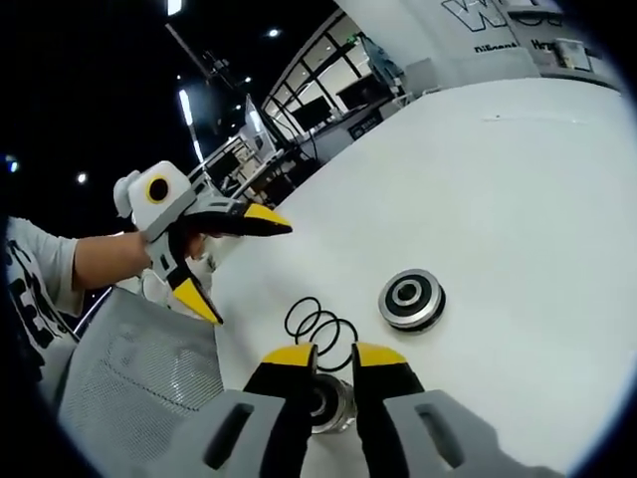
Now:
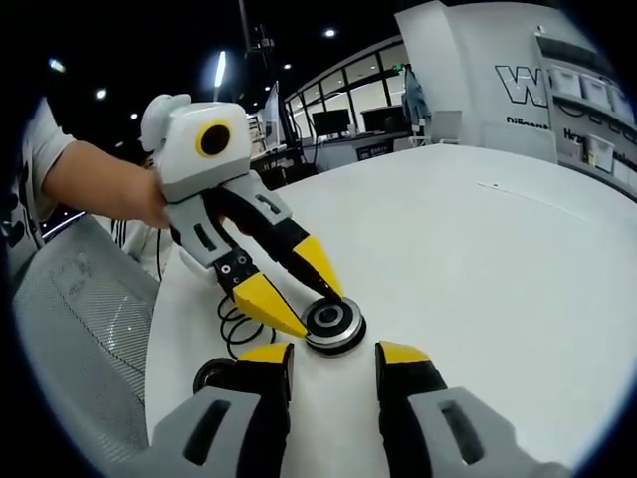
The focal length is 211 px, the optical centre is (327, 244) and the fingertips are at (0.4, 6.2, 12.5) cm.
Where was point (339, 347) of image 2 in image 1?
[423, 323]
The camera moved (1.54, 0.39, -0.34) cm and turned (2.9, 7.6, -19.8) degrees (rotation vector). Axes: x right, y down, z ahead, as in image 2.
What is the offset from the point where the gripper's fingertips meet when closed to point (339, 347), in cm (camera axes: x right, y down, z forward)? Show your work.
Same point in image 1: (423, 323)
Lens distortion: too large to triangulate
Depth ≈ 11.6 cm
Right of the camera ≈ 0.7 cm
Down from the camera ≈ 6.2 cm
Offset = (right, down, depth) − fingertips = (0.7, 6.2, 11.6) − (0.4, 6.2, 12.5) = (0.3, 0.0, -0.9) cm
Would the fingertips close on that exact spot? yes
